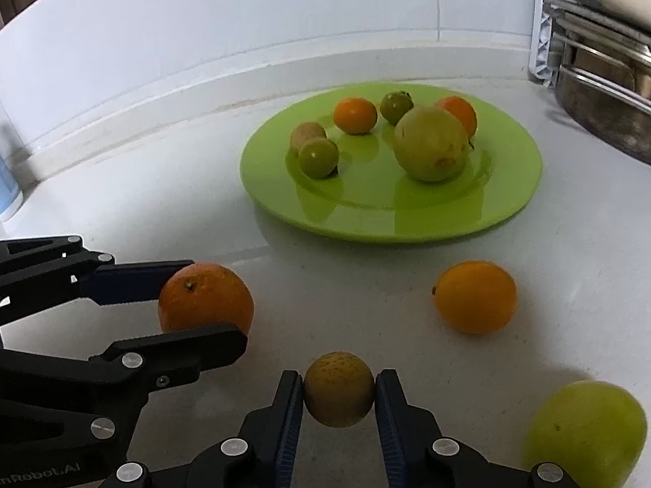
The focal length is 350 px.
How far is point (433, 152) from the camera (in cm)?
19.4
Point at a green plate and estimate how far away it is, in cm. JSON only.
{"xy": [369, 202], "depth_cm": 21.7}
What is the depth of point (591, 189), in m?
0.216
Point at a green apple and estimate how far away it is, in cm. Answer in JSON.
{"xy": [589, 427], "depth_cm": 8.3}
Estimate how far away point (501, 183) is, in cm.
20.3
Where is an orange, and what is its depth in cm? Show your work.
Location: (475, 295)
Edges: (474, 261), (474, 334)
Apparent size = 334 − 261 = 73 px
Real size ≈ 3.2 cm
Distance from the camera = focal length × real size / apparent size = 350 × 3.2 / 73 = 15.3 cm
